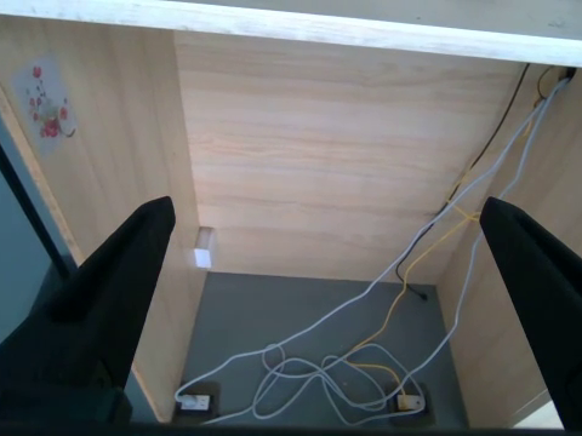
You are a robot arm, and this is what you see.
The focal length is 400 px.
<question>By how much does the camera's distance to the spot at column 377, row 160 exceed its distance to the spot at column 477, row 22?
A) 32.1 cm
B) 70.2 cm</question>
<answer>B</answer>
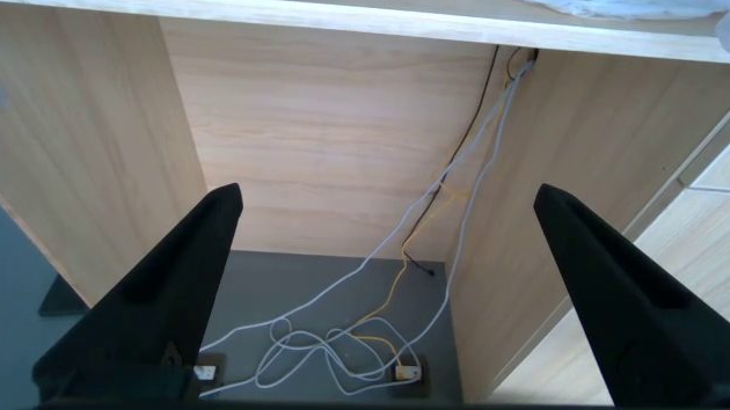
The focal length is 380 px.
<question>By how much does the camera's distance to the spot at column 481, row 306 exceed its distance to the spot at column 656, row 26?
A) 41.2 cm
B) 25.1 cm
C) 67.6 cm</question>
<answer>C</answer>
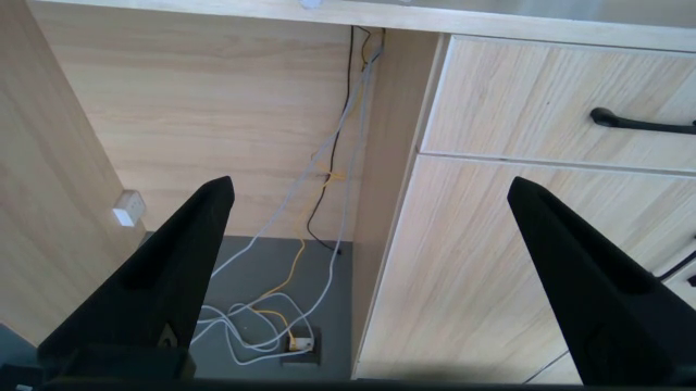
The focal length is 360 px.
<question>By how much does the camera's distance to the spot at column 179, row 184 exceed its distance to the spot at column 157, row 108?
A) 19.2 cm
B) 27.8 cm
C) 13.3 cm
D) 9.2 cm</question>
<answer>A</answer>
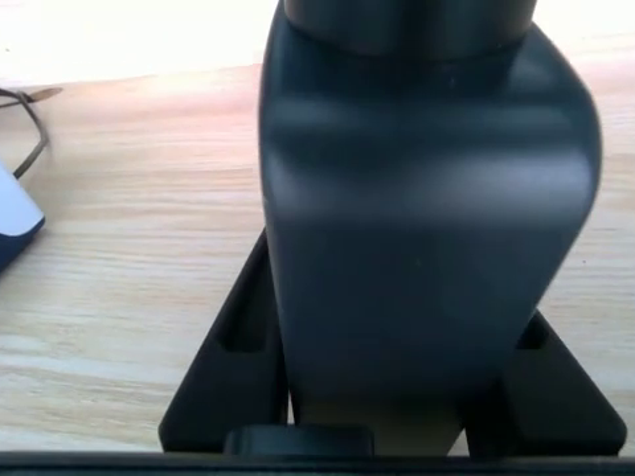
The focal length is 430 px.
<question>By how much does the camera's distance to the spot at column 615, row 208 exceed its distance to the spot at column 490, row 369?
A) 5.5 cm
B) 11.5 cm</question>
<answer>B</answer>
